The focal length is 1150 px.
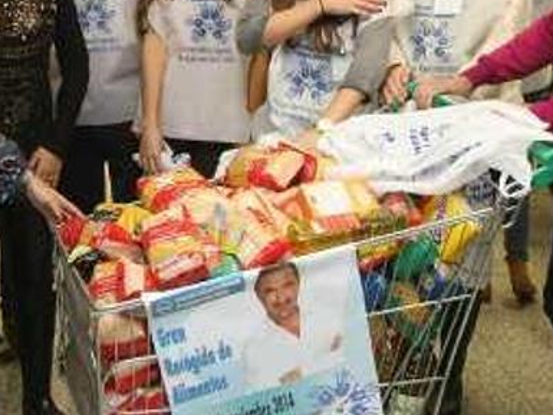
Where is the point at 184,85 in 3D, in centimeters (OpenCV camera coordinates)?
(-25, -33, 313)

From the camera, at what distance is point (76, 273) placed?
2.02 meters

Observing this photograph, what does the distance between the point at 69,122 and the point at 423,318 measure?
4.03 feet

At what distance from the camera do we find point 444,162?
2143mm

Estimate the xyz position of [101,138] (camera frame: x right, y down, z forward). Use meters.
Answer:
(-0.51, -0.20, 3.30)

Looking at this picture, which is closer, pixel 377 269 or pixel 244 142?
pixel 377 269

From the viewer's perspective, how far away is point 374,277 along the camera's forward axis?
2103mm

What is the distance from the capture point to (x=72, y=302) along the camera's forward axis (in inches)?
83.2

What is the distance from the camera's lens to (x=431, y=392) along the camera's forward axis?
2.33m

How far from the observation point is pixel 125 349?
1.96m

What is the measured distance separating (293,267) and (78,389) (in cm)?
50

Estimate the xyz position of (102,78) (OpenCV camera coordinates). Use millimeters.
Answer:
(-491, -366, 3231)

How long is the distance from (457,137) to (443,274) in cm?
26

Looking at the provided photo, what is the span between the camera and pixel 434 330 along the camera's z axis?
7.21ft

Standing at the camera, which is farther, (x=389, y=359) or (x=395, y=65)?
(x=395, y=65)

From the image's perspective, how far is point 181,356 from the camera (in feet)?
6.43

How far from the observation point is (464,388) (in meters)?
3.48

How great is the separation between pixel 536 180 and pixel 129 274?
2.53 feet

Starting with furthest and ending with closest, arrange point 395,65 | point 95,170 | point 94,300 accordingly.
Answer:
point 95,170, point 395,65, point 94,300

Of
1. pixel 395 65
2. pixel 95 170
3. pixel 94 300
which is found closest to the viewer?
pixel 94 300

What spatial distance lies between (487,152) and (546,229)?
9.67 feet

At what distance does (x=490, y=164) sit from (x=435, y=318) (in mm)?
304

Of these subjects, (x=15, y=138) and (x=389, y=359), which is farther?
(x=15, y=138)
